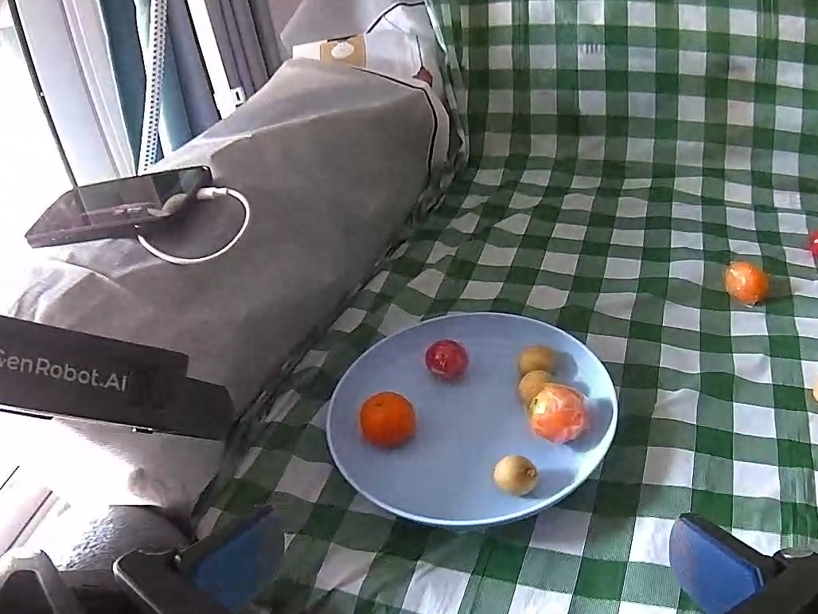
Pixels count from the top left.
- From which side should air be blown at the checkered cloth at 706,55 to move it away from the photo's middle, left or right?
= left
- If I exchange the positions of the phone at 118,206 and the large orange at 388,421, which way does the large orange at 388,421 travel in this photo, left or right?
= left
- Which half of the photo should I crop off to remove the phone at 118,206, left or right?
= left
